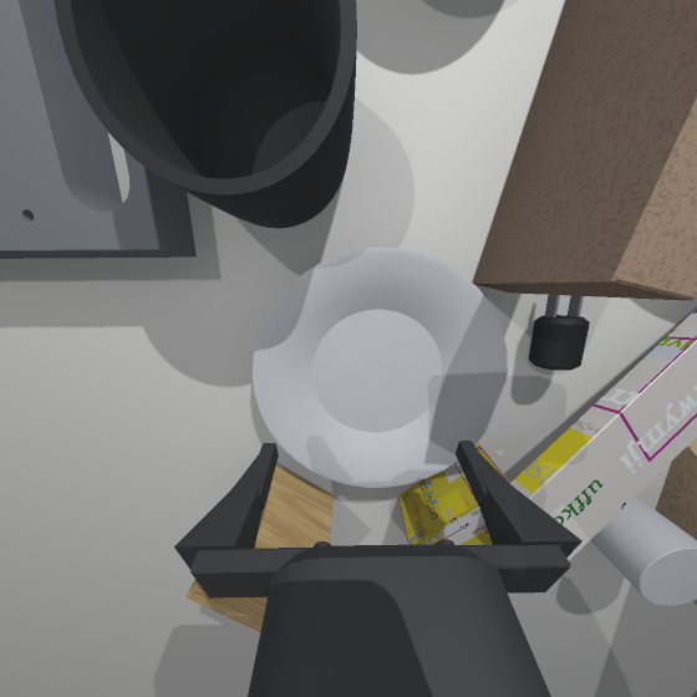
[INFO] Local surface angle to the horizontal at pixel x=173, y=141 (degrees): 88
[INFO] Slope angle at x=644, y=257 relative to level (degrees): 0
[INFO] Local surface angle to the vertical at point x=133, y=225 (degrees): 90
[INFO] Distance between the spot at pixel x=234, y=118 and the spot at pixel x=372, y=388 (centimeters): 16.0
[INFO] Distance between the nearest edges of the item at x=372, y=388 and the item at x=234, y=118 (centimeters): 2.3
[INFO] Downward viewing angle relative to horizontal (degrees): 76
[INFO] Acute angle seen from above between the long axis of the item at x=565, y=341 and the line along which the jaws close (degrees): 88
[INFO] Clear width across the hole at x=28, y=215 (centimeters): 0.5
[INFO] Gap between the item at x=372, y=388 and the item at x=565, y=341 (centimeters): 1.9
